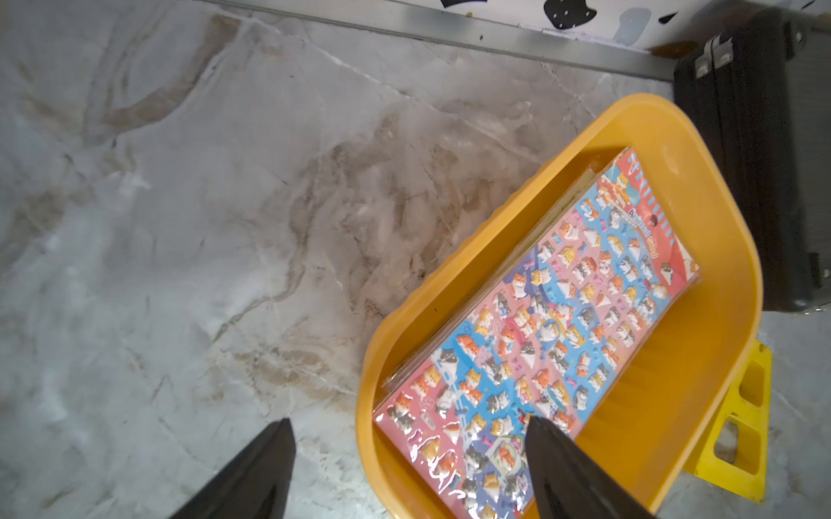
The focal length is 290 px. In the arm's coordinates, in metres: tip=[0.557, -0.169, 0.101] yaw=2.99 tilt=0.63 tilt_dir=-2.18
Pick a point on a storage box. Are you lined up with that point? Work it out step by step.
Storage box: pixel (652, 107)
Going straight down, the gripper lands at: (380, 389)
Gap right in the picture ~ 0.142 m
Gap up in the picture ~ 0.138 m
Picture right, in the arm's axes = (cos(yaw), sin(yaw)) = (cos(2.99), sin(2.99)) = (-0.989, 0.151)
Picture up, in the arm's axes = (-sin(yaw), cos(yaw)) = (-0.151, -0.989)
Move = gap right * picture right + gap up * picture up = 0.142 * (-0.989, 0.151) + 0.138 * (-0.151, -0.989) = (-0.161, -0.115) m
Goal = tip + move = (0.557, -0.169) + (-0.161, -0.115) = (0.396, -0.284) m
Length of the move = sqrt((-0.161)**2 + (-0.115)**2) = 0.198 m
Lined up (within 0.02 m)? 0.198 >= 0.02, so no
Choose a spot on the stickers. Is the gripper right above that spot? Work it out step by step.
Stickers: pixel (539, 323)
Going straight down, the gripper lands at: (380, 389)
Gap right in the picture ~ 0.092 m
Gap up in the picture ~ 0.027 m
Picture right, in the arm's axes = (cos(yaw), sin(yaw)) = (cos(2.99), sin(2.99)) = (-0.989, 0.151)
Picture up, in the arm's axes = (-sin(yaw), cos(yaw)) = (-0.151, -0.989)
Move = gap right * picture right + gap up * picture up = 0.092 * (-0.989, 0.151) + 0.027 * (-0.151, -0.989) = (-0.095, -0.013) m
Goal = tip + move = (0.557, -0.169) + (-0.095, -0.013) = (0.462, -0.182) m
Length of the move = sqrt((-0.095)**2 + (-0.013)**2) = 0.096 m
Lined up (within 0.02 m)? 0.096 >= 0.02, so no
